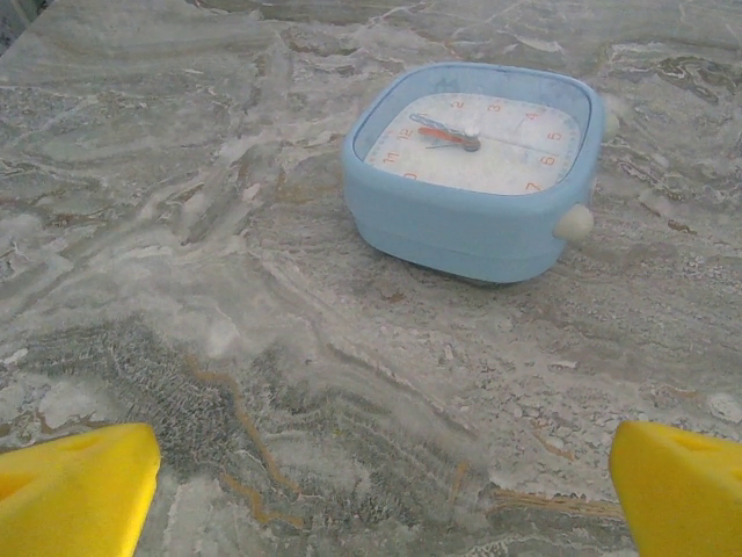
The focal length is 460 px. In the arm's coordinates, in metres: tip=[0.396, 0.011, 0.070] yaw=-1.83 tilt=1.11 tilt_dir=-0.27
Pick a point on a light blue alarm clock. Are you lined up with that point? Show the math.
Light blue alarm clock: at (475, 174)
Going straight down, the gripper lands at: (380, 506)
Gap right in the image ≈ 0.034 m
Gap up in the image ≈ 0.101 m
Image right, in the arm's axes = (cos(yaw), sin(yaw)) = (cos(-1.83), sin(-1.83)) = (-0.256, -0.967)
Image up, in the arm's axes = (-sin(yaw), cos(yaw)) = (0.967, -0.256)
Move = gap right × image right + gap up × image up = 0.034 × (-0.256, -0.967) + 0.101 × (0.967, -0.256) = (0.089, -0.059) m
Goal = tip + move = (0.396, 0.011) + (0.089, -0.059) = (0.485, -0.048) m
Distance to move = √(0.089² + (-0.059)²) = 0.107 m
Lined up (within 0.02 m)? 0.107 ≥ 0.02, so no
